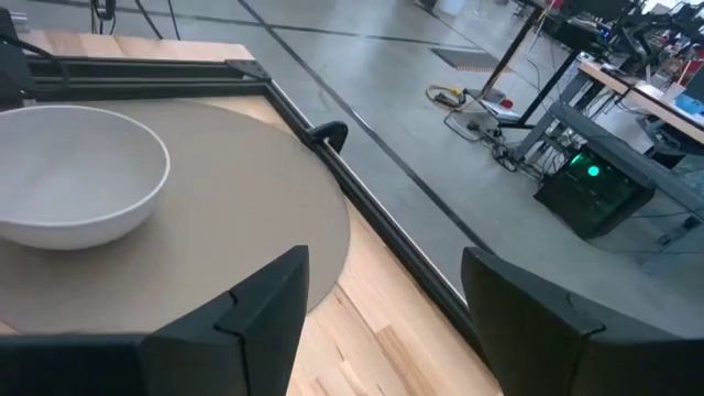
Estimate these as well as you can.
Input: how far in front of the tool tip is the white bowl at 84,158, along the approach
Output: 10.4 inches.
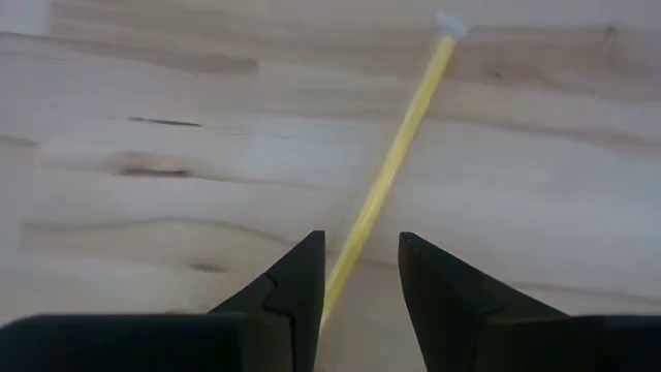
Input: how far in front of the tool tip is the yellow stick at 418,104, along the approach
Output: 2.0 inches.
